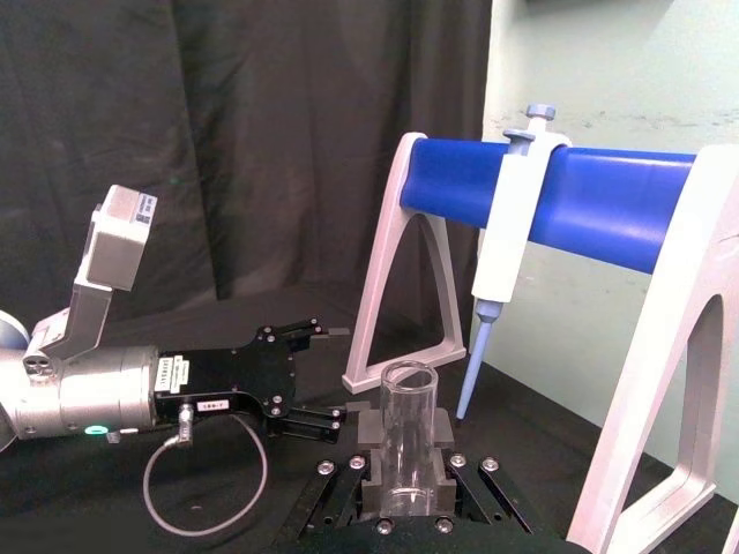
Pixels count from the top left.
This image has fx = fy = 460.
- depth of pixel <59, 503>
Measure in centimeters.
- 36.6cm
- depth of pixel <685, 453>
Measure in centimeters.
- 35.4cm
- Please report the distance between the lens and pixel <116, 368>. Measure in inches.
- 11.9in
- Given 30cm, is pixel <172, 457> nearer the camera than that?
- No
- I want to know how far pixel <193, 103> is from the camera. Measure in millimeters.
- 649mm
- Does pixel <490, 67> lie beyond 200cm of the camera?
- No
